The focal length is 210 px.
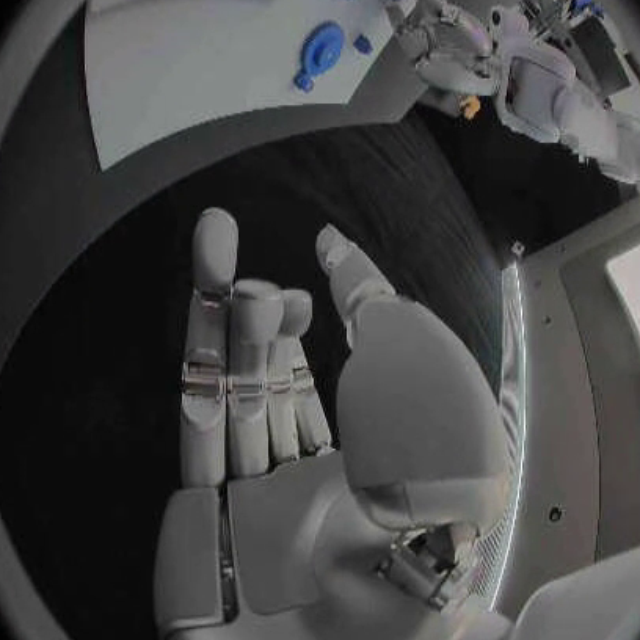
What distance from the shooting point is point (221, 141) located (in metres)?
0.226

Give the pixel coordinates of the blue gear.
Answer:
(320, 44)

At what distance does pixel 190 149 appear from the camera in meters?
0.197

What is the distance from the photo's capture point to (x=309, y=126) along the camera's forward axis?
1.093 feet

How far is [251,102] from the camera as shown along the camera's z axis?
0.196 m

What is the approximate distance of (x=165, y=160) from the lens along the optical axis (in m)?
0.178

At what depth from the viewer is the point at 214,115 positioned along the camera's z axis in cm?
17.2

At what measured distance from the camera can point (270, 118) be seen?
25.8cm
